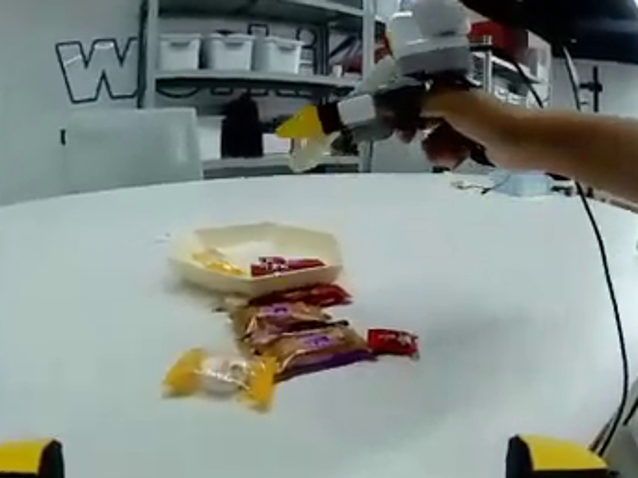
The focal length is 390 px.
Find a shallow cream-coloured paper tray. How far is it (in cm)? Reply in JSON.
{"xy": [246, 242], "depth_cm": 55.6}
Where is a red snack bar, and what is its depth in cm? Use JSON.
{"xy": [391, 343], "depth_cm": 31.9}
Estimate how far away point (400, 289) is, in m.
0.442
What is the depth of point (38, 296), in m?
0.397
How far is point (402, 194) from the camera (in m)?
1.056
